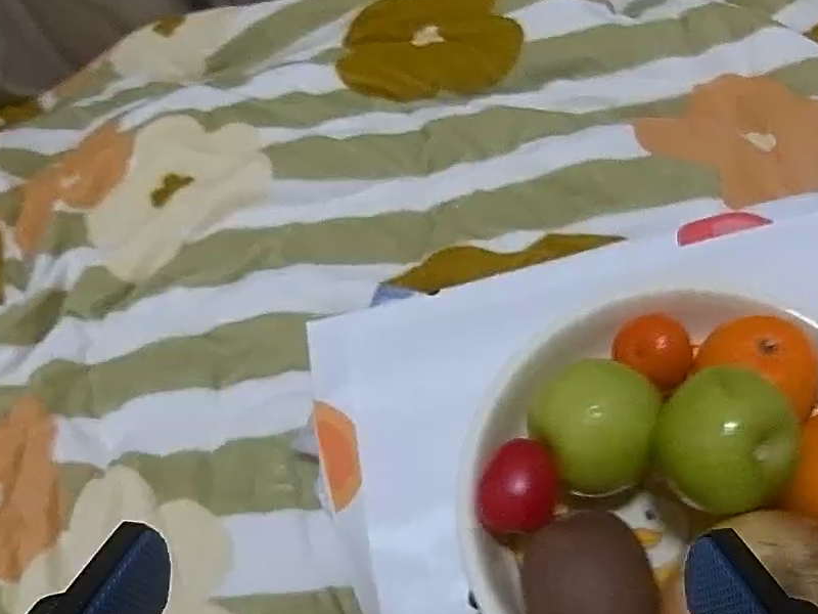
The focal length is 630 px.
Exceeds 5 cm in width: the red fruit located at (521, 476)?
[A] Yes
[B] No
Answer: [B]
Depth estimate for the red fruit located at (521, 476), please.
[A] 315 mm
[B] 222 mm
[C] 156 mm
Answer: [B]
